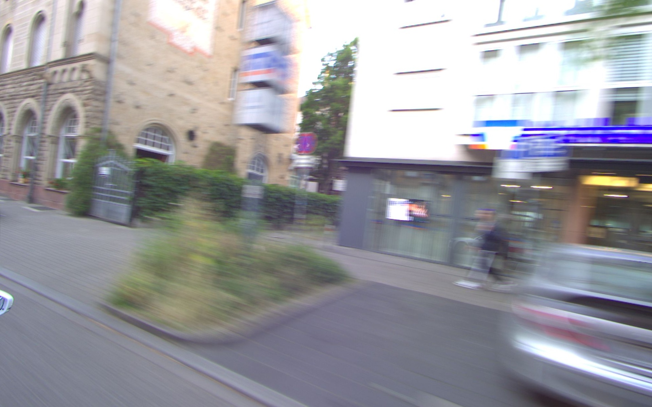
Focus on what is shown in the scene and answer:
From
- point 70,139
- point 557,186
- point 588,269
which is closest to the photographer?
point 588,269

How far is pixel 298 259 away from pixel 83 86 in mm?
11066

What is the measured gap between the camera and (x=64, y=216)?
11.3 meters

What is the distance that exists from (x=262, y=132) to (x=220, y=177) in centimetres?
750

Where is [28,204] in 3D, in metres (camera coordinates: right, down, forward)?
(-11.82, -0.32, 13.24)

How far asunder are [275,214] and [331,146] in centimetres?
945

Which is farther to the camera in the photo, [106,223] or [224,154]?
[224,154]

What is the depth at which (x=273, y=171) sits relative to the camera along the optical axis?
19774 millimetres

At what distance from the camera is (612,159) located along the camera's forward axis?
340 inches

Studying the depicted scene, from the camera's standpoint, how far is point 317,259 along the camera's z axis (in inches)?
261

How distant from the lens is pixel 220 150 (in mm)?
16578

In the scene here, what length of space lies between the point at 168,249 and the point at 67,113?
11529 mm

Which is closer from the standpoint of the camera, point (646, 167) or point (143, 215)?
point (646, 167)

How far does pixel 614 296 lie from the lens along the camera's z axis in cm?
248

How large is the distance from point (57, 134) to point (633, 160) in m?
18.8

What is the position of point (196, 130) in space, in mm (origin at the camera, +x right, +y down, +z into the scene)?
(-6022, -3653, 15384)

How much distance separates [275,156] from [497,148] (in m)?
13.6

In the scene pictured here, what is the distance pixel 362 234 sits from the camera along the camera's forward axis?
1177cm

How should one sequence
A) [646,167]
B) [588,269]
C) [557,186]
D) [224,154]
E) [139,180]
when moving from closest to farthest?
[588,269] < [646,167] < [557,186] < [139,180] < [224,154]

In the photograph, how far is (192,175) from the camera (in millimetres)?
11688

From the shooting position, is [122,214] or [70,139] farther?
[70,139]

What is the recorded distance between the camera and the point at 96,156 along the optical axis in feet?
37.8

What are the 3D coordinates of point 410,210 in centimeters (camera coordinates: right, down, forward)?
(275, -6, 1111)
